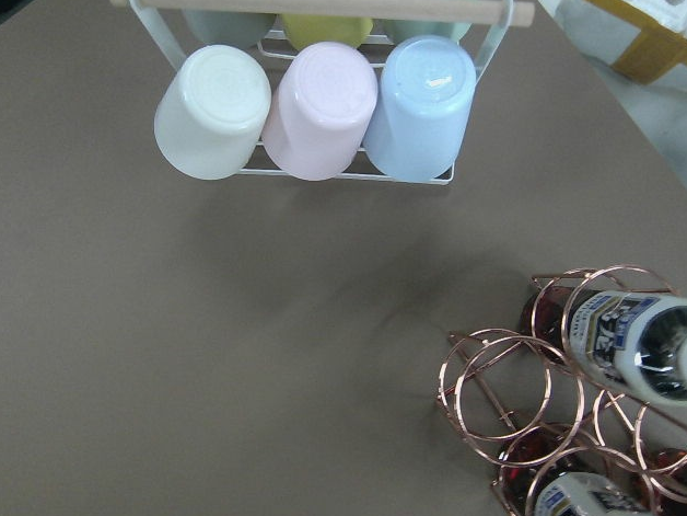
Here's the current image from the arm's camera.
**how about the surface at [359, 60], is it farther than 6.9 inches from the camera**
Yes.

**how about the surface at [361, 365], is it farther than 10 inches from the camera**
Yes.

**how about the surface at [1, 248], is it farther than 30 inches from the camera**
No.

